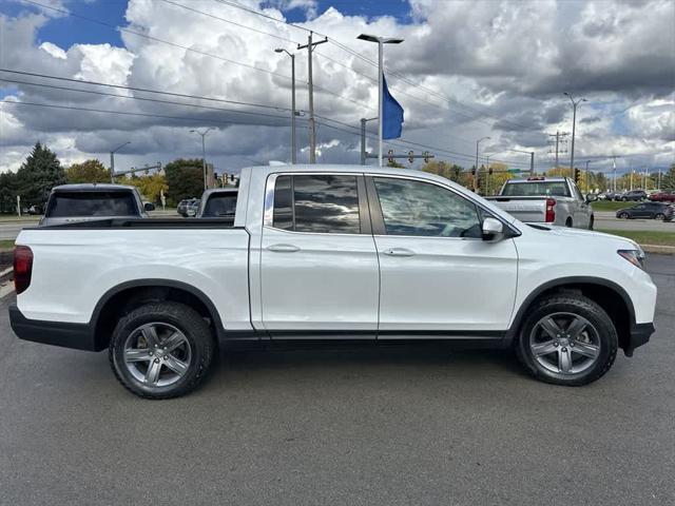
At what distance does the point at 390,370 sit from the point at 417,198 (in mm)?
1590

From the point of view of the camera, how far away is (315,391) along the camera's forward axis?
4.39m

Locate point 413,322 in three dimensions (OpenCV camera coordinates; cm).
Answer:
(59, 54, 421)

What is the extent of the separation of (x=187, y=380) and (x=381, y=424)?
1546 mm

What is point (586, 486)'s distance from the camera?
9.80 ft

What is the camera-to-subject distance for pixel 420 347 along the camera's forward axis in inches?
170

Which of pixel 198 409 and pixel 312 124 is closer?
pixel 198 409

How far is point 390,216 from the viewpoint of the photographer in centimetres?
427

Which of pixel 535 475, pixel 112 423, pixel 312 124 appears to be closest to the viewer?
pixel 535 475

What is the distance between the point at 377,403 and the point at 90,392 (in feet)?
7.67

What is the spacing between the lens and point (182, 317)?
4.15m

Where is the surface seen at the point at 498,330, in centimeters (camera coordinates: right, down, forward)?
(128, 62, 430)

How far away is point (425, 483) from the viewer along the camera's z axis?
3035 mm

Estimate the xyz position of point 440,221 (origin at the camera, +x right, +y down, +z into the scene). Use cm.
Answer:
(82, -25, 432)

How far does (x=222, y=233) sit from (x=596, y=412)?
3.06 meters

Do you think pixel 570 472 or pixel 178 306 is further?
pixel 178 306

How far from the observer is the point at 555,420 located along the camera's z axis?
12.5 ft

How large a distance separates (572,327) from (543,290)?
0.44m

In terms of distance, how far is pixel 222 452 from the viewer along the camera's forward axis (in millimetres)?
3400

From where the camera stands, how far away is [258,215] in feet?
13.8

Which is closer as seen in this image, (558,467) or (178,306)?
(558,467)

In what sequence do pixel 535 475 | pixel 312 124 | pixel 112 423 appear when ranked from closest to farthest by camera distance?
pixel 535 475, pixel 112 423, pixel 312 124

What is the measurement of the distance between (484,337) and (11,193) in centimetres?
8706
